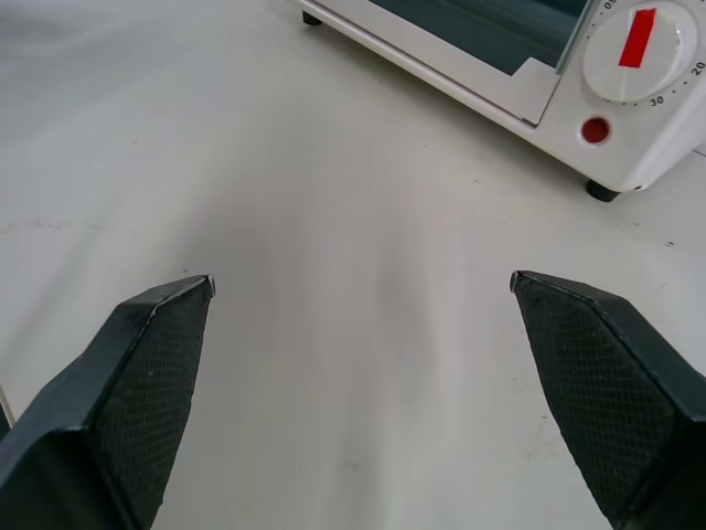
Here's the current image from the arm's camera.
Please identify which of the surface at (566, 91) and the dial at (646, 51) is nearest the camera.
dial at (646, 51)
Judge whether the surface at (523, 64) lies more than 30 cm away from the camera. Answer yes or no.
No
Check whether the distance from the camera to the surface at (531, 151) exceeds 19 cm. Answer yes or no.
Yes
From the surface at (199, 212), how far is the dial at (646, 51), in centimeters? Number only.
21.4
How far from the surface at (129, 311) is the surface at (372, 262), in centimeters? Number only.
14.2
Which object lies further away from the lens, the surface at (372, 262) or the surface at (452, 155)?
surface at (452, 155)
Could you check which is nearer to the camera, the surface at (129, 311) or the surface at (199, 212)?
surface at (129, 311)
